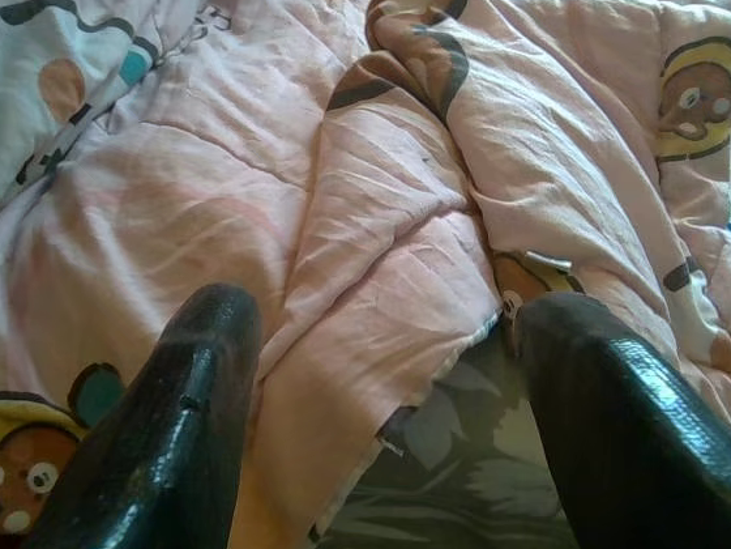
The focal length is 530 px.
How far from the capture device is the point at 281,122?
33.5 cm

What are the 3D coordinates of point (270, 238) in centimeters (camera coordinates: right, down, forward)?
(-4.8, -1.8, 26.2)

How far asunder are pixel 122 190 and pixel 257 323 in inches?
8.30

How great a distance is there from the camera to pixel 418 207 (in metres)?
0.240

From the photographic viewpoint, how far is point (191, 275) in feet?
0.841

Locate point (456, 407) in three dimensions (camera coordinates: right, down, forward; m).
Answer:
(0.047, 0.069, 0.272)

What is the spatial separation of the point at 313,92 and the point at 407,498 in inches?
10.74

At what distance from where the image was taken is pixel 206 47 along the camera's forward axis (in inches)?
14.89

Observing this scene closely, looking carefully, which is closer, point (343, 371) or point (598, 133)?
point (343, 371)

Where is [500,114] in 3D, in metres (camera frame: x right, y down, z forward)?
(0.072, -0.086, 0.285)

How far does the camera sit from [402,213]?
236 millimetres

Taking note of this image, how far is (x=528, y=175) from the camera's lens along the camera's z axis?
0.868 feet

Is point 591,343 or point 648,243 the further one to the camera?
point 648,243

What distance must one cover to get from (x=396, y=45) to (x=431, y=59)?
0.035m

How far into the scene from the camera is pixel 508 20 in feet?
1.213

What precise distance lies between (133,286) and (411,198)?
0.460 feet

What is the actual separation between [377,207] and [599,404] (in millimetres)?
178

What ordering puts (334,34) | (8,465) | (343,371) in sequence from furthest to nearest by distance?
(334,34) > (8,465) > (343,371)

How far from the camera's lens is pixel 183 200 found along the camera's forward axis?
0.272 meters

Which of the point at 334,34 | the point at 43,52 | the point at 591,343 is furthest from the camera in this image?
the point at 334,34

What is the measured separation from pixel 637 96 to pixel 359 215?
22.9cm

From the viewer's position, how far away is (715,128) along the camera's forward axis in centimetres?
33.7

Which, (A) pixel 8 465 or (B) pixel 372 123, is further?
(B) pixel 372 123
